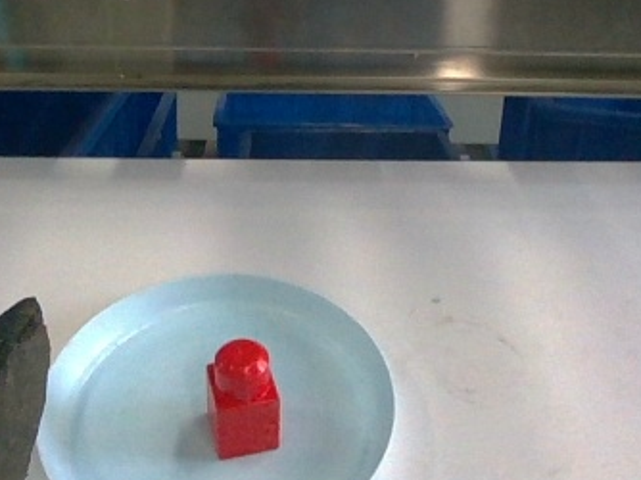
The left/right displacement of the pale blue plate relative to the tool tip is 9.6cm to the left.
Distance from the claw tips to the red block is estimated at 27.3cm.
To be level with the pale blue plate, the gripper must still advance 17.4cm.
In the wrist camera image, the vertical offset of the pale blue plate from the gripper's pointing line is 24.5cm down.
